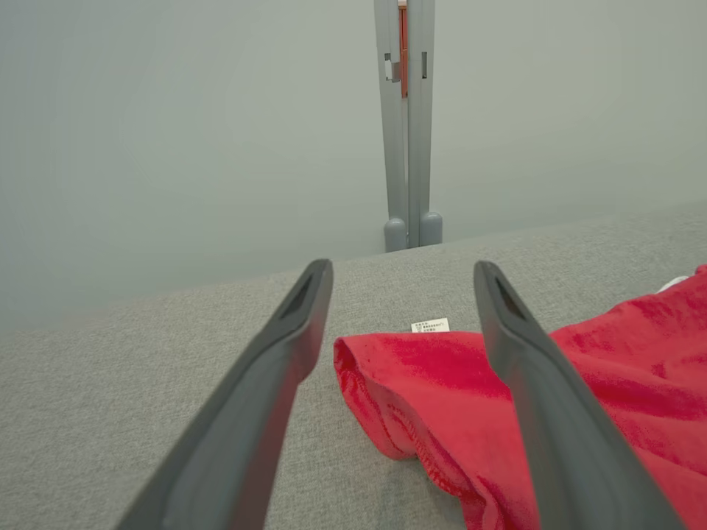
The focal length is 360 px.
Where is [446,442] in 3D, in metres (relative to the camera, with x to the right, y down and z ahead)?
(0.040, 0.077, 0.155)

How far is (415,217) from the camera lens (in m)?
0.64

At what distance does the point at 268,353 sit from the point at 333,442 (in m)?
0.14

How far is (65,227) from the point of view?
562 mm

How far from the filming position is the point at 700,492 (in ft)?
0.40

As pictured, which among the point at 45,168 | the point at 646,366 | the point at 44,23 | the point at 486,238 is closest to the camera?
the point at 646,366

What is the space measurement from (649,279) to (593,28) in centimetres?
45.0

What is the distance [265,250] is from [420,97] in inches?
13.91

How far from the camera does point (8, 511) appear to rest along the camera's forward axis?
188mm

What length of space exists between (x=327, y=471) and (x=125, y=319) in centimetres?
21.9

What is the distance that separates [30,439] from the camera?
0.724 feet

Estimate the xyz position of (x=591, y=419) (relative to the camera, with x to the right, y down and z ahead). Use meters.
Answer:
(0.041, 0.027, 0.058)

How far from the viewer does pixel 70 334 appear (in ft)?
0.98

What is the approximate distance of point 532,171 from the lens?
2.005 ft

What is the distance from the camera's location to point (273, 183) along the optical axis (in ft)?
1.86

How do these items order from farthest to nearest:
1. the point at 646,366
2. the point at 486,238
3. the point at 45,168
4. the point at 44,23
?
the point at 45,168
the point at 44,23
the point at 486,238
the point at 646,366

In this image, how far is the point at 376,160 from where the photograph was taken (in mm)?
566

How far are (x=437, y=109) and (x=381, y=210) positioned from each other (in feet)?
0.61

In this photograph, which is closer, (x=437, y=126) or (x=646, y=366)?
(x=646, y=366)

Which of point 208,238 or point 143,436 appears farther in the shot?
point 208,238

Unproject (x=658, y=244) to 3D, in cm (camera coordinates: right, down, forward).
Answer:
(28.1, -1.8, 30.1)

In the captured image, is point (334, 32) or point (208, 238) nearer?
point (334, 32)

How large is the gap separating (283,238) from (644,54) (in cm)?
66.7
